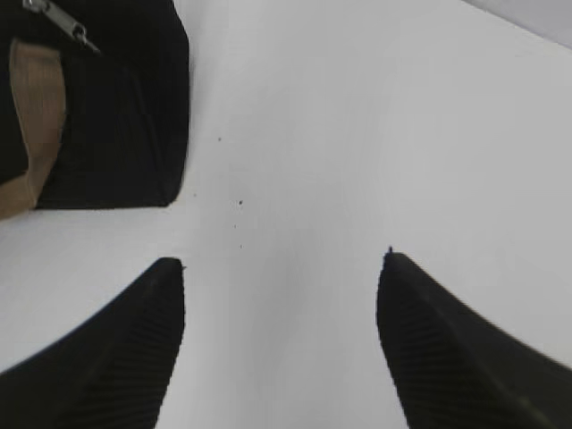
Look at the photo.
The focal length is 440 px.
jaw tip to the bag @ <112, 152> distance: 0.246 m
the zipper vert. offset from the tool axis, wrist cam: up: 0.059 m
the zipper left or right of hand: left
the zipper depth (from camera): 0.248 m
